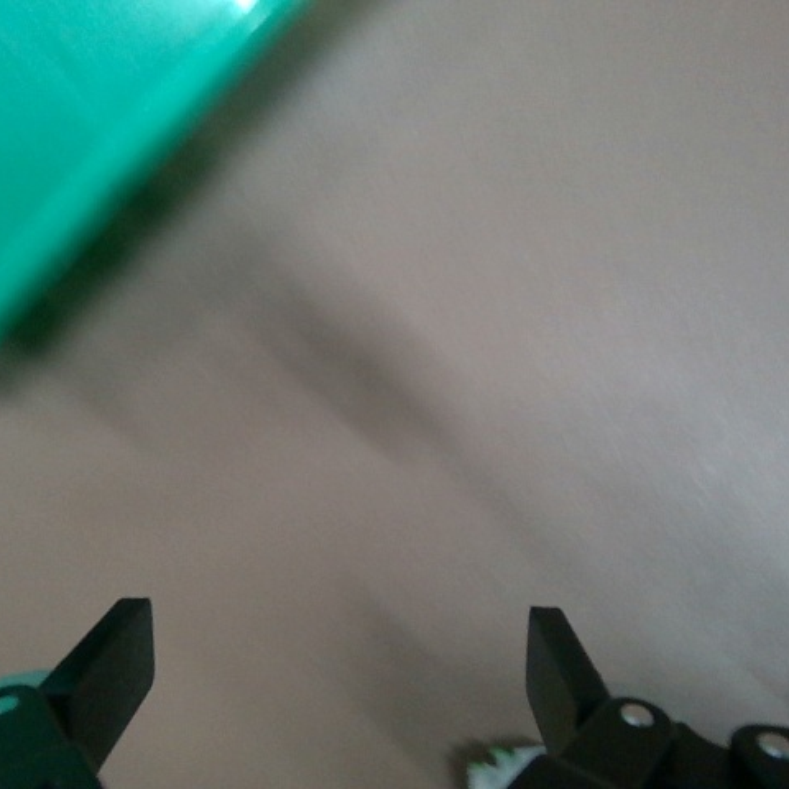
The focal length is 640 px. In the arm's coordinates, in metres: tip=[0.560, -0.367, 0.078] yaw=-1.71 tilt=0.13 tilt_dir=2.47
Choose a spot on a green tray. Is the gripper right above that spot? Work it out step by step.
Green tray: at (9, 119)
Spot straight below the gripper: (368, 524)
Gap right in the image ≈ -0.120 m
Gap up in the image ≈ 0.148 m
Image right, in the arm's axes = (cos(yaw), sin(yaw)) = (cos(-1.71), sin(-1.71)) = (-0.139, -0.990)
Image up, in the arm's axes = (-sin(yaw), cos(yaw)) = (0.990, -0.139)
Move = gap right × image right + gap up × image up = -0.120 × (-0.139, -0.990) + 0.148 × (0.990, -0.139) = (0.163, 0.098) m
Goal = tip + move = (0.560, -0.367) + (0.163, 0.098) = (0.723, -0.269) m
Length of the move = √(0.163² + 0.098²) = 0.190 m
Lined up (within 0.02 m)? 0.190 ≥ 0.02, so no
